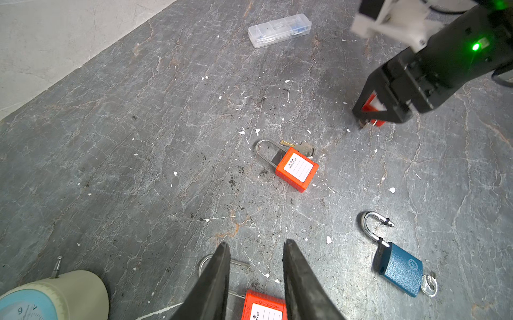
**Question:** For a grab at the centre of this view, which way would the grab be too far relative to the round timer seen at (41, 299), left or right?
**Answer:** right

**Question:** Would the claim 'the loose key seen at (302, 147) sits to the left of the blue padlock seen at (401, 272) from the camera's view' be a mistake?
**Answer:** no

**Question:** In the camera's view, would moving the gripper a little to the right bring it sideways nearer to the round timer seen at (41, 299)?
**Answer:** no

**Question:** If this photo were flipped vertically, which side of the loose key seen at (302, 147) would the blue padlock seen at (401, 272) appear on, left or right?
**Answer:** right

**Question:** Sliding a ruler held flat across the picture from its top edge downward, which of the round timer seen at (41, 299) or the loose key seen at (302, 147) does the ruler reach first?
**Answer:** the loose key

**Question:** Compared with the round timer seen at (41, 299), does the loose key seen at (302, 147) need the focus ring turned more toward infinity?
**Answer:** yes

